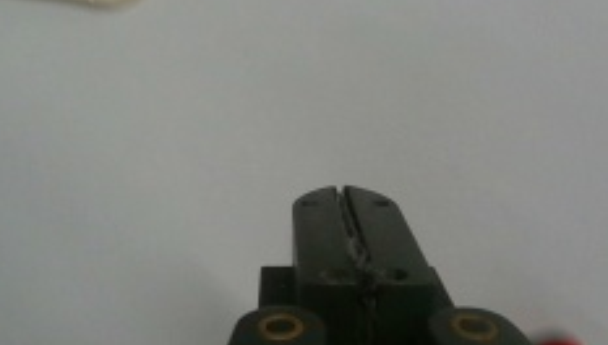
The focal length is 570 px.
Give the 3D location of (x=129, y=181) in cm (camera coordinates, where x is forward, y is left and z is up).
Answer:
(18.5, 5.7, -0.3)

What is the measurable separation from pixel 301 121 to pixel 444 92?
0.051m

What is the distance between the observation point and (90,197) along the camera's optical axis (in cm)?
18.2

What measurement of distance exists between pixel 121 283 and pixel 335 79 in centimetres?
9.9

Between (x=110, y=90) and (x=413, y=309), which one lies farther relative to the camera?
(x=110, y=90)

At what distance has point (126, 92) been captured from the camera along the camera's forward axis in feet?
0.659

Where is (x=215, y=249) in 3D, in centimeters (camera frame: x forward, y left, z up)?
(17.3, 2.7, -2.4)

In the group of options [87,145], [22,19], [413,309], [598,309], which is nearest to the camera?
[413,309]

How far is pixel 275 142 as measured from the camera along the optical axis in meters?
0.191

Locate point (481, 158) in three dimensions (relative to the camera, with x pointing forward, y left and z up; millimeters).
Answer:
(186, -58, 4)

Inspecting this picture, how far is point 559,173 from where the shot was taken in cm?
18.3

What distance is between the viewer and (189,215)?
0.586 feet

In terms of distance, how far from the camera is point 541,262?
0.169 metres

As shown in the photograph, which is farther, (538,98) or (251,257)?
(538,98)

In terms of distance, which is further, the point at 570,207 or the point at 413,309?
the point at 570,207

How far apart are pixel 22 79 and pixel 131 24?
0.146ft

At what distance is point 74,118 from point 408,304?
15.5 cm

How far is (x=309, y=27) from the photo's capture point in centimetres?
21.3

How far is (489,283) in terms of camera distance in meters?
0.166

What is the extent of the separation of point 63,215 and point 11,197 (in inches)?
0.78

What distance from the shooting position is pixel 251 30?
0.213 meters

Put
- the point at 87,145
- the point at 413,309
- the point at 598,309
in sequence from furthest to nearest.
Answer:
1. the point at 87,145
2. the point at 598,309
3. the point at 413,309

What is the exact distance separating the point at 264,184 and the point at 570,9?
0.431 feet
